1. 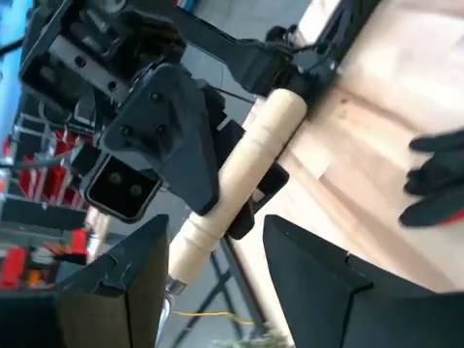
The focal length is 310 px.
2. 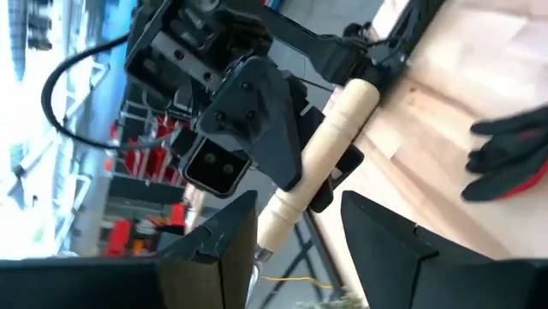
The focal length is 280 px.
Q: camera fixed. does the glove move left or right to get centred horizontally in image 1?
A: left
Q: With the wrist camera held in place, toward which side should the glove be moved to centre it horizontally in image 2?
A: left
